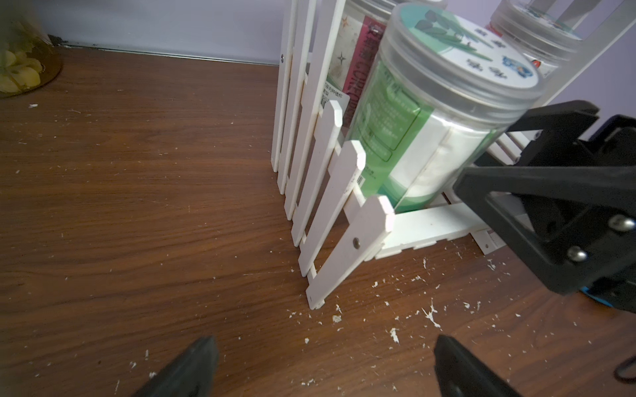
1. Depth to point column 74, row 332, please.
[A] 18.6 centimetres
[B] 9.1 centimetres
[A]
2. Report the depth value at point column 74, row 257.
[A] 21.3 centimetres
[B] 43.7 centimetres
[A]
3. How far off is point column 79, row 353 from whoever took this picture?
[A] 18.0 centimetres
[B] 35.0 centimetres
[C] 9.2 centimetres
[A]
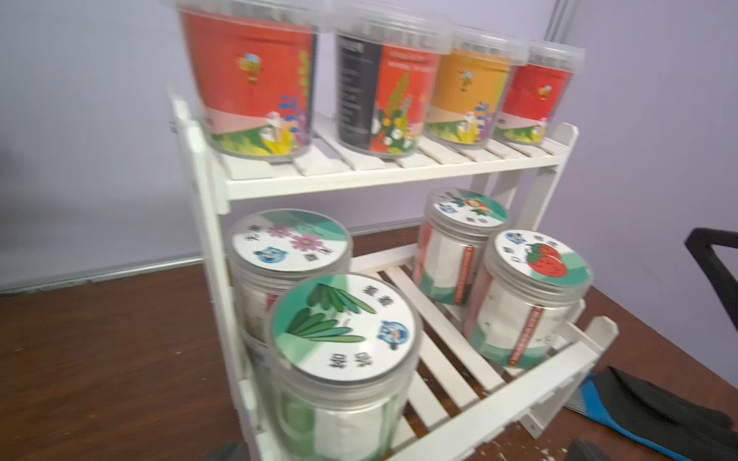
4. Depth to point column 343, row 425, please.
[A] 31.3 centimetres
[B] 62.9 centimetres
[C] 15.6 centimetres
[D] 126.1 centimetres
[C]
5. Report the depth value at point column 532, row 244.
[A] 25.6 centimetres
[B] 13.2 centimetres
[A]
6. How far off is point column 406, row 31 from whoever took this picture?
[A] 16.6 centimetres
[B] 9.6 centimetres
[A]
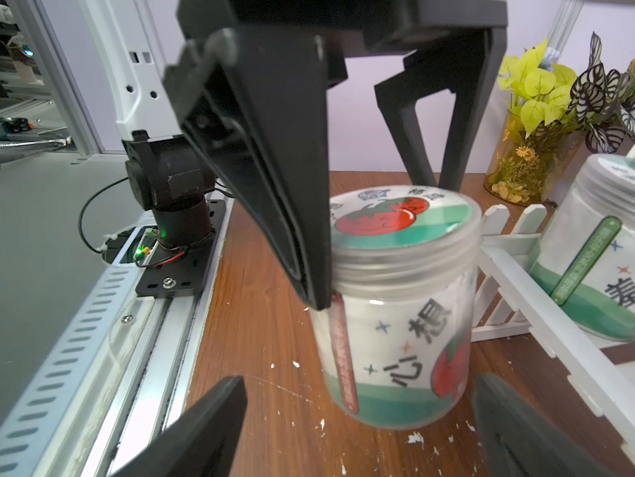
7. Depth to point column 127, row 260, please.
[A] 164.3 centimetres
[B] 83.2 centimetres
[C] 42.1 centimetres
[C]
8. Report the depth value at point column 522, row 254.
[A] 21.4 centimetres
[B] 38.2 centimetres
[A]
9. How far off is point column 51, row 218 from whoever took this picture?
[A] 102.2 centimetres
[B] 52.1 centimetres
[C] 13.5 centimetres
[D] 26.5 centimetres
[B]
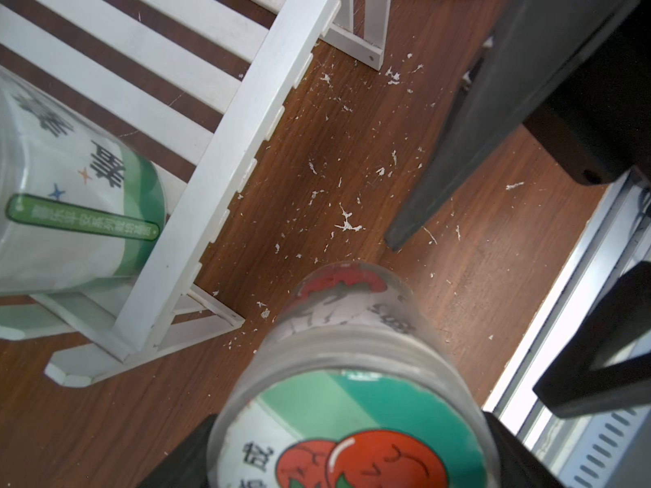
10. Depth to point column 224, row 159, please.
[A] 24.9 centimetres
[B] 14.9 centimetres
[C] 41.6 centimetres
[B]
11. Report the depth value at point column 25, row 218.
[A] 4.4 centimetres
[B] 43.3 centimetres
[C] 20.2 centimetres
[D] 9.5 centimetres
[D]
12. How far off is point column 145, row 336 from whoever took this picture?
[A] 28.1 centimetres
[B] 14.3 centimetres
[B]
